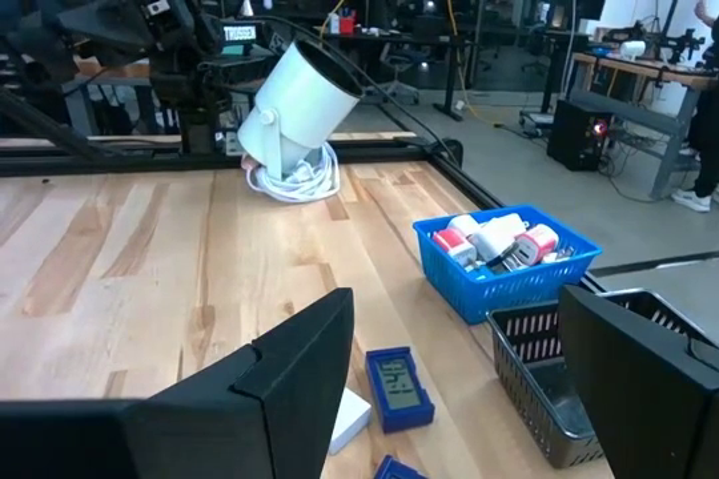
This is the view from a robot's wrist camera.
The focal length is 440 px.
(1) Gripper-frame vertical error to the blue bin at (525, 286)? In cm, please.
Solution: down by 11.8
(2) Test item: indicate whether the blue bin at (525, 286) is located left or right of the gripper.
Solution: right
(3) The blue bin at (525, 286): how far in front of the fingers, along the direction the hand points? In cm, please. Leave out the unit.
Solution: 24.8
